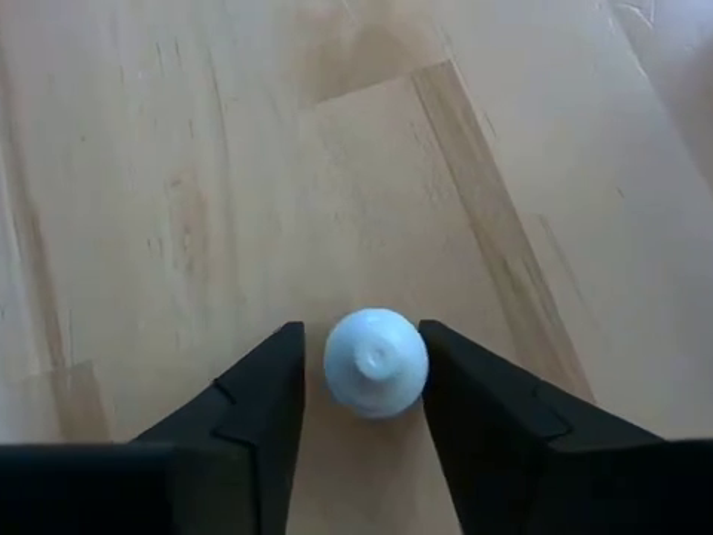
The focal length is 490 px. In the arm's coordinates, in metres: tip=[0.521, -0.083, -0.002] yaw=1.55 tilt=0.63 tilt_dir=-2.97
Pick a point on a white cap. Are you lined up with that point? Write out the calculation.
White cap: at (376, 361)
Spot straight below the gripper: (372, 348)
Offset right in the picture ≈ 0.002 m
Offset up in the picture ≈ -0.005 m
Picture right, in the arm's axes = (cos(yaw), sin(yaw)) = (cos(1.55), sin(1.55)) = (0.021, 1.000)
Picture up, in the arm's axes = (-sin(yaw), cos(yaw)) = (-1.000, 0.021)
Move = offset right * picture right + offset up * picture up = 0.002 * (0.021, 1.000) + (-0.005) * (-1.000, 0.021) = (0.005, 0.002) m
New position = tip + move = (0.521, -0.083) + (0.005, 0.002) = (0.526, -0.081) m
Length of the move = sqrt(0.005^2 + 0.002^2) = 0.005 m
Lined up (within 0.02 m)? 0.005 < 0.02, so yes
